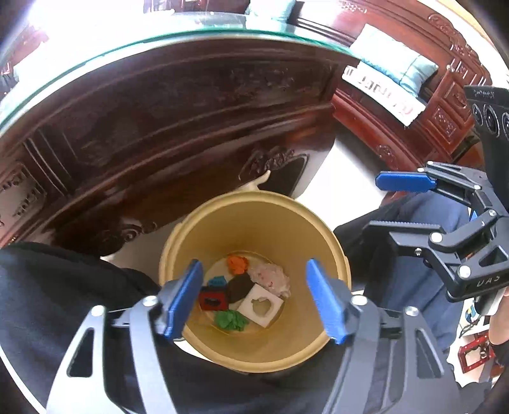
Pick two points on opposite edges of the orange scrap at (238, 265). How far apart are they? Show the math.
Physical span ≈ 5.4 cm
Opposite edges: (227, 263), (247, 267)
Span in pixels = √((247 − 227)² + (267 − 263)²) = 20 px
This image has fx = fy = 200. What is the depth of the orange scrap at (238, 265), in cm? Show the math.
Depth = focal length × physical span ÷ span in pixels = 200 × 5.4 ÷ 20 = 54.0 cm
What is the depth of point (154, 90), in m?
0.139
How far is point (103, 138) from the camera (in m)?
0.140
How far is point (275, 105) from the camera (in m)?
0.270
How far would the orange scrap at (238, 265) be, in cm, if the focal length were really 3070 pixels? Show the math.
Depth = focal length × physical span ÷ span in pixels = 3070 × 5.4 ÷ 20 = 828.9 cm
